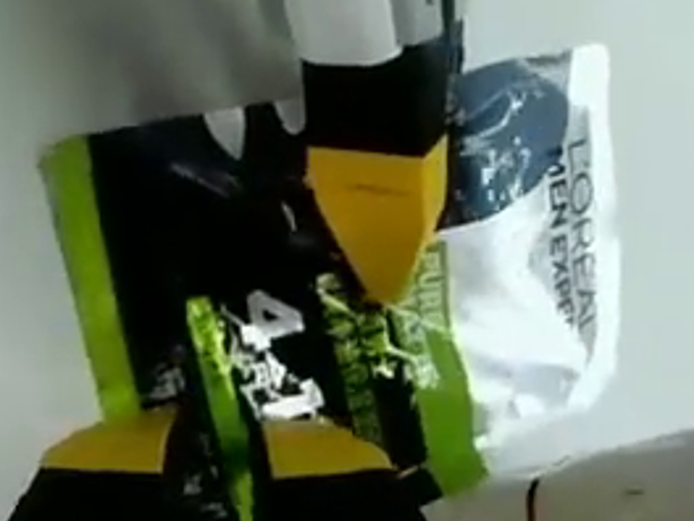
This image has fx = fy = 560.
> Taking depth into account, what's the distance between the sachet at (293, 301) and point (582, 482) in metres? Just the number.
0.088
> Taking depth into account, what's the distance between point (366, 3) and point (332, 251) in metres? Just the number.
0.079
> Taking depth into account, what's the distance between point (548, 503) and point (645, 403) in metres? Just the number.
0.117
